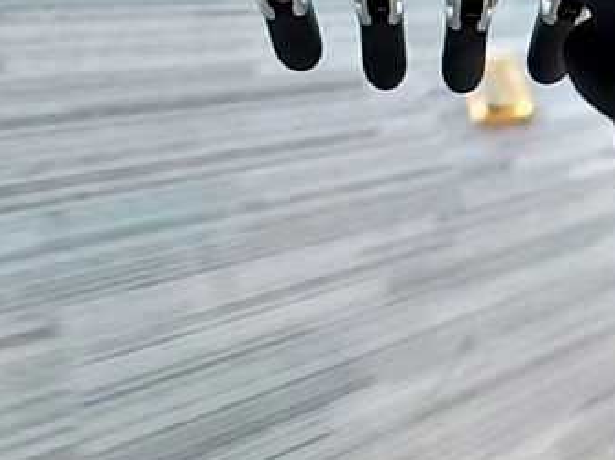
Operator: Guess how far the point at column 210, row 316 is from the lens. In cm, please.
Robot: 63.8 cm
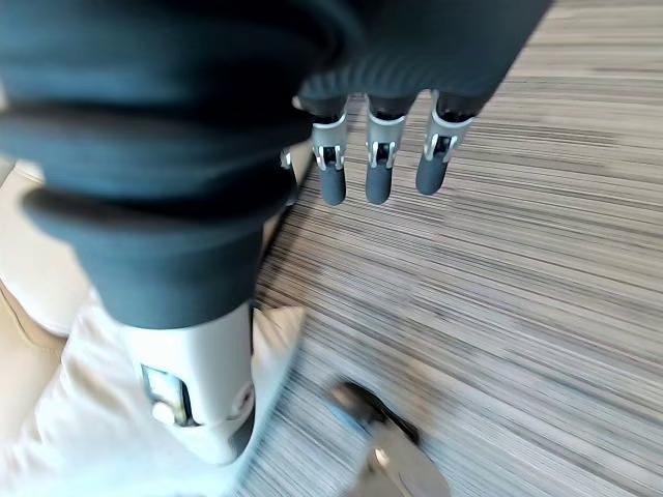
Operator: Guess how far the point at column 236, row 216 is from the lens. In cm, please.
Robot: 5.6 cm
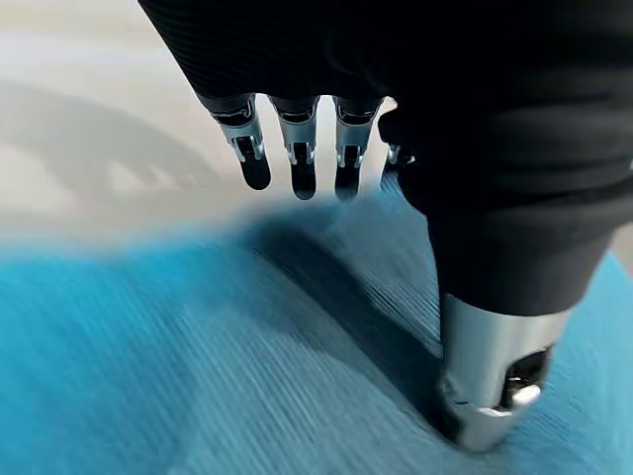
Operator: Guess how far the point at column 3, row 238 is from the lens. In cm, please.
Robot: 15.8 cm
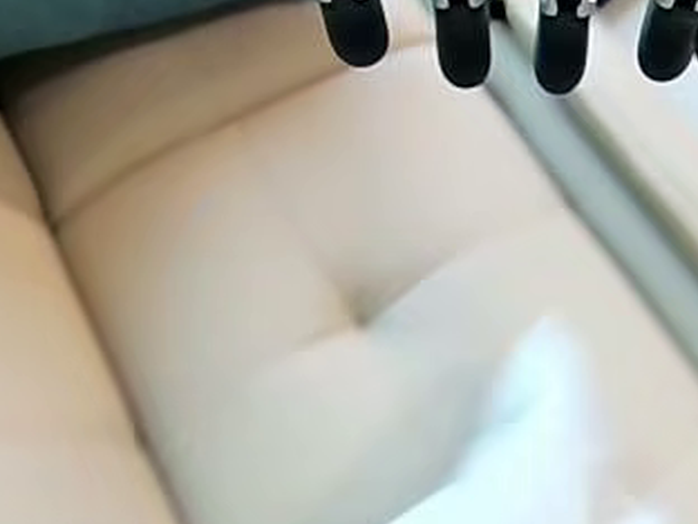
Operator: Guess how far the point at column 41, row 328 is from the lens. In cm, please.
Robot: 52.0 cm
